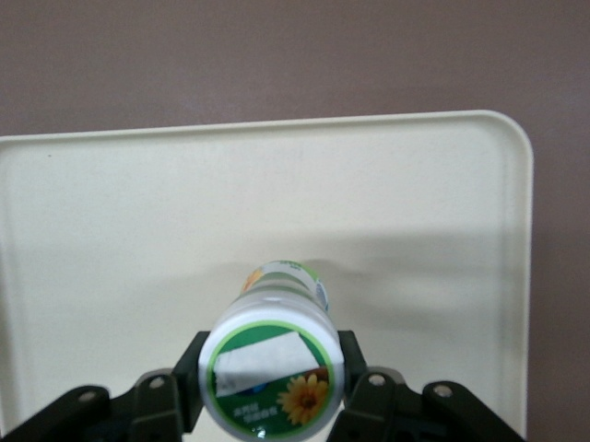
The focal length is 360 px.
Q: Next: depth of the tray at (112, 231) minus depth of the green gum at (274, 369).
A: ~130 mm
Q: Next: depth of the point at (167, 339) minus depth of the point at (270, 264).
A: ~60 mm
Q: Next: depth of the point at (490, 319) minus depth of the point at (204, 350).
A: ~124 mm
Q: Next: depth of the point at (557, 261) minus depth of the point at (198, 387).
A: ~121 mm
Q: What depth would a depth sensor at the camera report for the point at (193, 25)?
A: ~240 mm
